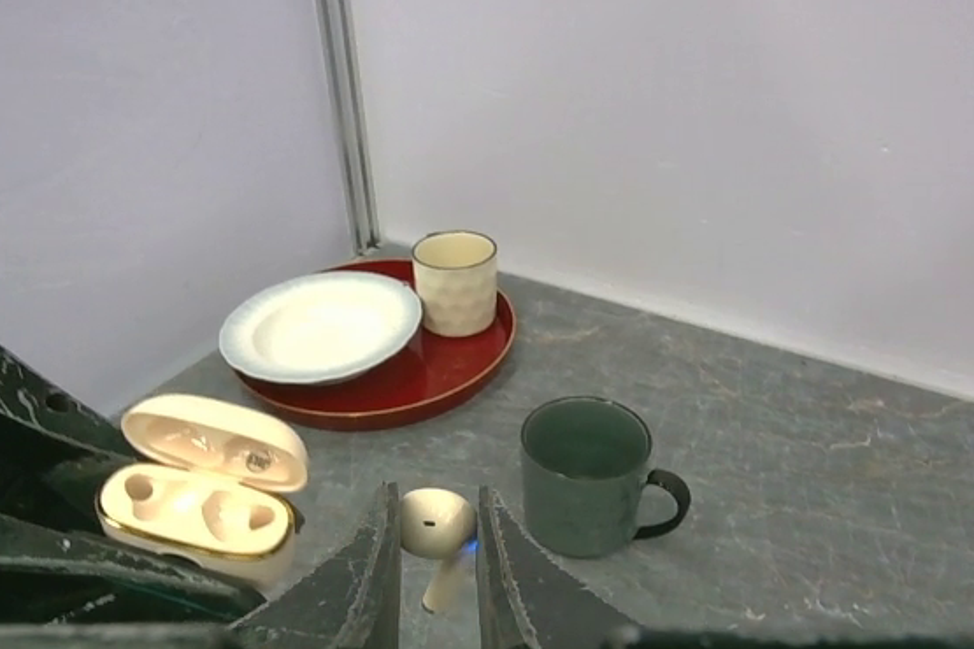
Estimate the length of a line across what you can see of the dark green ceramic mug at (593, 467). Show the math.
Actual size ≈ 11.5 cm
Edge pixels: (568, 397), (621, 546)
Size in pixels = √((621 − 568)² + (546 − 397)²) = 158 px
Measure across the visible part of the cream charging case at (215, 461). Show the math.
Actual size ≈ 4.3 cm
Edge pixels: (184, 558), (234, 405)
Size in pixels = √((234 − 184)² + (558 − 405)²) = 161 px
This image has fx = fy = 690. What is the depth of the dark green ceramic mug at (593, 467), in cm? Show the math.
Depth = focal length × actual size / size in pixels = 690 × 11.5 / 158 = 50.2 cm
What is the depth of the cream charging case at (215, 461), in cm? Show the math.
Depth = focal length × actual size / size in pixels = 690 × 4.3 / 161 = 18.4 cm
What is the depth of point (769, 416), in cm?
61.6
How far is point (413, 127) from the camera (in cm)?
85.8
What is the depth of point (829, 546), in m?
0.50
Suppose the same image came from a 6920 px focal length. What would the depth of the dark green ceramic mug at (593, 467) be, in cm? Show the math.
Depth = focal length × actual size / size in pixels = 6920 × 11.5 / 158 = 503.7 cm
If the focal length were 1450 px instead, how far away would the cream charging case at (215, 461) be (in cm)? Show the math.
Depth = focal length × actual size / size in pixels = 1450 × 4.3 / 161 = 38.7 cm
